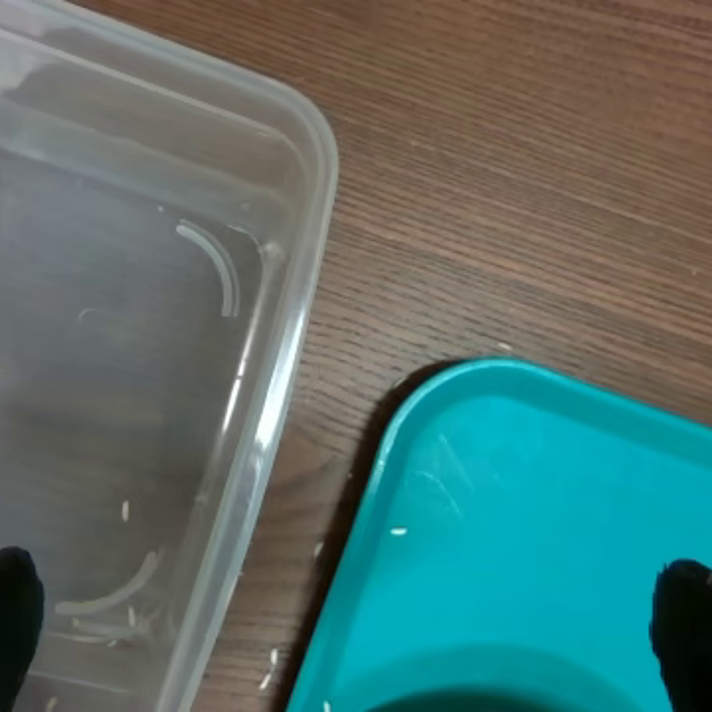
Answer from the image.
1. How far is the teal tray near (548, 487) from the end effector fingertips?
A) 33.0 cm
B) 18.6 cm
B
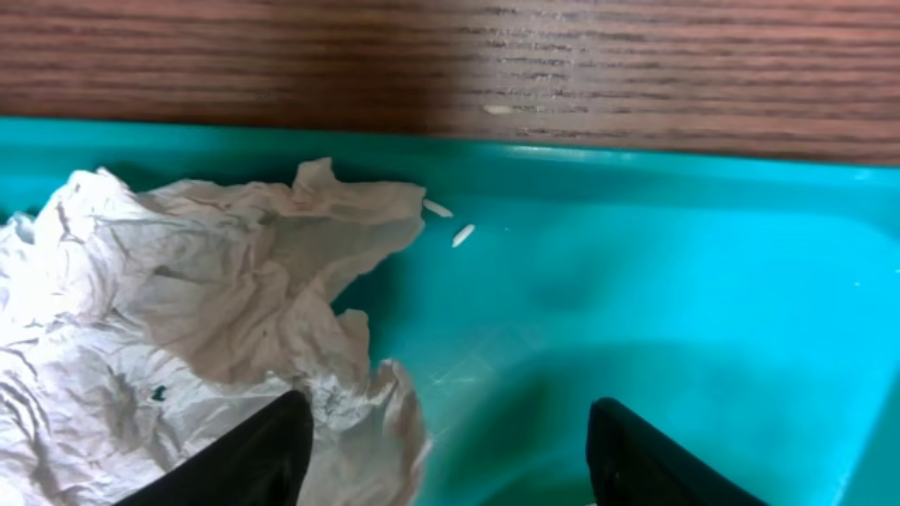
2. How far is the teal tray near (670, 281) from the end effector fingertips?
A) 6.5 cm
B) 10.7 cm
A
